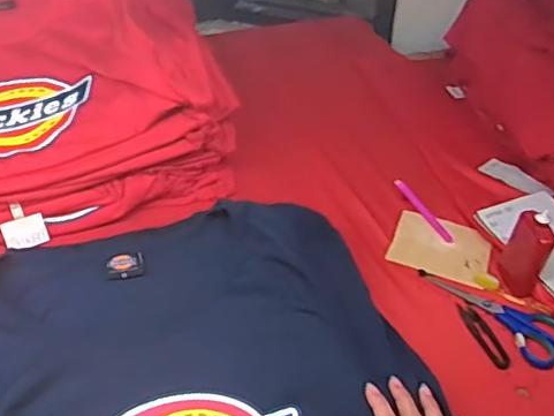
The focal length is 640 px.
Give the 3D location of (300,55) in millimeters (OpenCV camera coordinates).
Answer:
(45, -305, 1300)

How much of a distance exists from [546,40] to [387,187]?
30.5cm

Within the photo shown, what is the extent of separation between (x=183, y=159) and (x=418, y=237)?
13.19 inches

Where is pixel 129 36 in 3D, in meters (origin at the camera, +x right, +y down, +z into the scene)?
(-0.200, -0.232, 0.862)

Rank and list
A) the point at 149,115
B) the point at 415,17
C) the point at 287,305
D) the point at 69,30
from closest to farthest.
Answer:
the point at 287,305 → the point at 149,115 → the point at 69,30 → the point at 415,17

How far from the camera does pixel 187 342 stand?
631mm

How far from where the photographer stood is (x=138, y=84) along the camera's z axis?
31.78 inches

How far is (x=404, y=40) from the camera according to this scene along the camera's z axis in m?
1.40

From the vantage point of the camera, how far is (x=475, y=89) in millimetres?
1122

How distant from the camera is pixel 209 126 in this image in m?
0.86

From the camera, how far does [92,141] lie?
32.15 inches

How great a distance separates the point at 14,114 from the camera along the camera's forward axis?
0.85 m

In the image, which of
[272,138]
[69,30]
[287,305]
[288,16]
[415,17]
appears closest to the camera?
[287,305]

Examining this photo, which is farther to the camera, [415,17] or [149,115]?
[415,17]

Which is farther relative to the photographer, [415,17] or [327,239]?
[415,17]

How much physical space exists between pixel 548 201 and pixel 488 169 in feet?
0.41

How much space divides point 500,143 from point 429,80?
203mm

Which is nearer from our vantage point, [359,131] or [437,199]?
[437,199]

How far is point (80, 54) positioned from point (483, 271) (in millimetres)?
615

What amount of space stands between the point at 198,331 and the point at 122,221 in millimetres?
290

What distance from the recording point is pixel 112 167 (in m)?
0.83

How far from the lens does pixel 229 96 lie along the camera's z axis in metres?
0.87

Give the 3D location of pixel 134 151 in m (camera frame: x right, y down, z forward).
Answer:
(-0.187, -0.074, 0.830)
